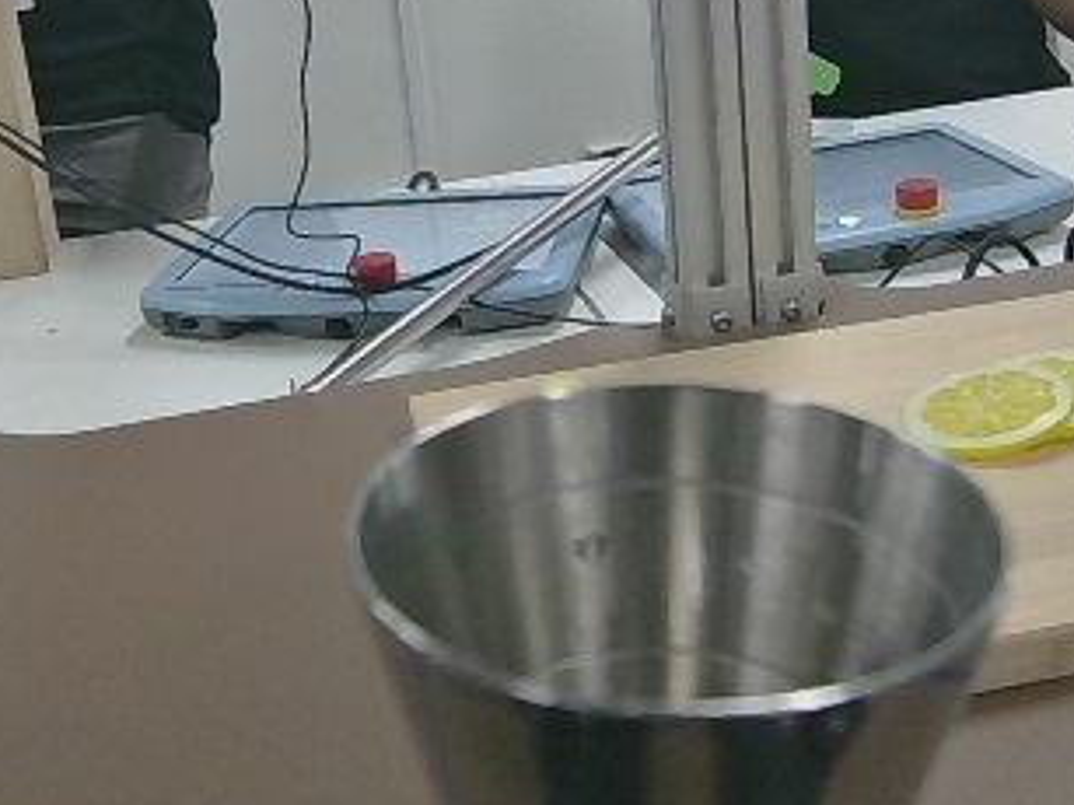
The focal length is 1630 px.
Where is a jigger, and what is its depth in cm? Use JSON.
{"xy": [687, 617], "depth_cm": 14.4}
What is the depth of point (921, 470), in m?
0.13
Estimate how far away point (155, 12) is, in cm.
161.7
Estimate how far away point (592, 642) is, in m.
0.14
